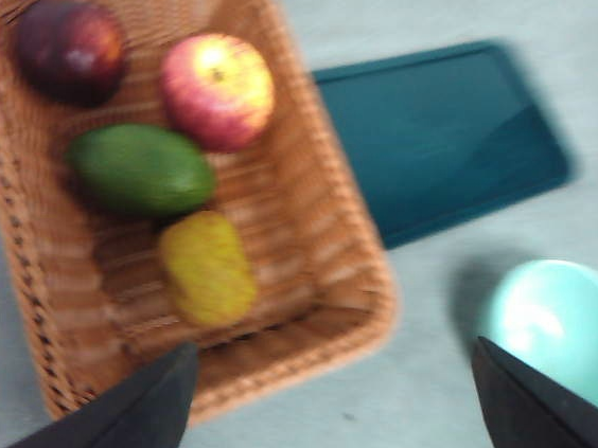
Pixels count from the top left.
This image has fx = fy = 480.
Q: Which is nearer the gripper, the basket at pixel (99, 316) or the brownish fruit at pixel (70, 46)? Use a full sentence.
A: Between the basket and the brownish fruit at pixel (70, 46), the end-of-arm tool is nearest to the basket.
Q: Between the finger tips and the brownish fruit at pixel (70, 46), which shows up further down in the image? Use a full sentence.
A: The finger tips are further down in the image.
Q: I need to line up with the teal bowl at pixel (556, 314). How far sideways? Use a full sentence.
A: The lateral move that lines the hand up with the teal bowl is 183 mm right.
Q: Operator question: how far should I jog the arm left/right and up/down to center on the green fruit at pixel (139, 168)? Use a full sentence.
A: The planar move that aligns the end effector with the green fruit at pixel (139, 168) is 116 mm left and 10 mm up.
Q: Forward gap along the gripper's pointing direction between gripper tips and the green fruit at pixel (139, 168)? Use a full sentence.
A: Only counting the approach direction, the green fruit at pixel (139, 168) is forward of the fingertip plane by 173 mm.
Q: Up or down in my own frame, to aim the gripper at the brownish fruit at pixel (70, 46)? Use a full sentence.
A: In the gripper's frame, the vertical direction toward the brownish fruit at pixel (70, 46) is up.
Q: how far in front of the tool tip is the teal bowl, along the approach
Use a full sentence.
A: The gripper's remaining advance to be level with the teal bowl is 252 mm.
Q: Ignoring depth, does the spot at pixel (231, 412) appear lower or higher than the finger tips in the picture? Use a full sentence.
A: In the picture, the spot at pixel (231, 412) appears lower than the finger tips.
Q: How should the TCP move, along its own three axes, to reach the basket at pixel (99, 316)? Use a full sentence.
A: The fingertips will meet the basket at pixel (99, 316) after a gripper-frame move of 144 mm left, 75 mm down and 151 mm forward.
